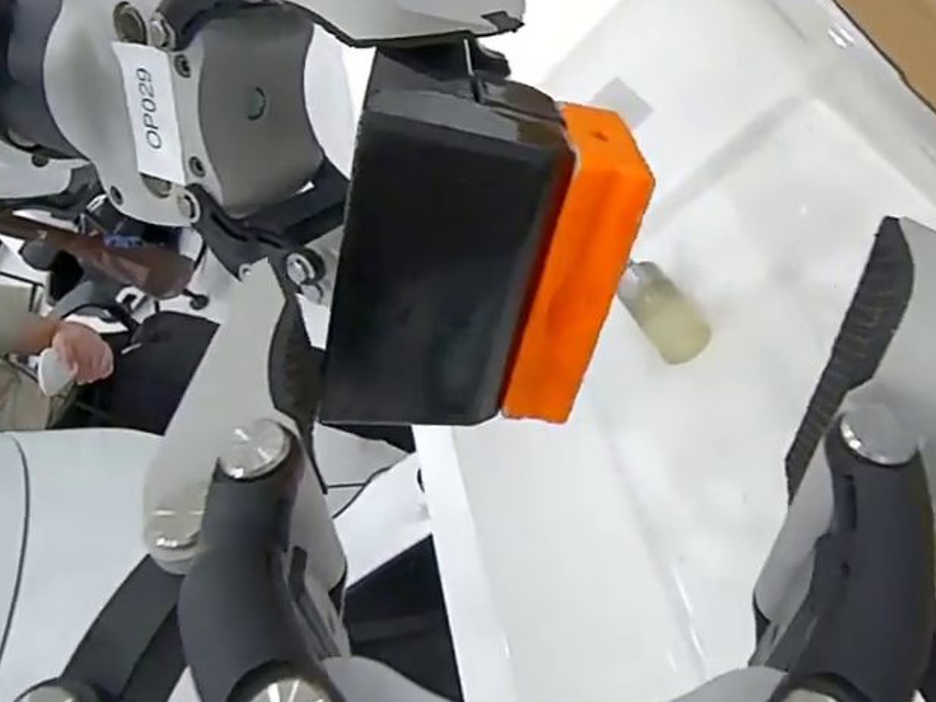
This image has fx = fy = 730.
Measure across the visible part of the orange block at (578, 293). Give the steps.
Actual span ≈ 6.0 cm
Opposite edges: (552, 423), (615, 113)
Span in pixels = √((615 - 552)² + (423 - 113)²) = 316 px
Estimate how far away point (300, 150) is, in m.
0.204
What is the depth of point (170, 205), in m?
0.191
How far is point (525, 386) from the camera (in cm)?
13.7
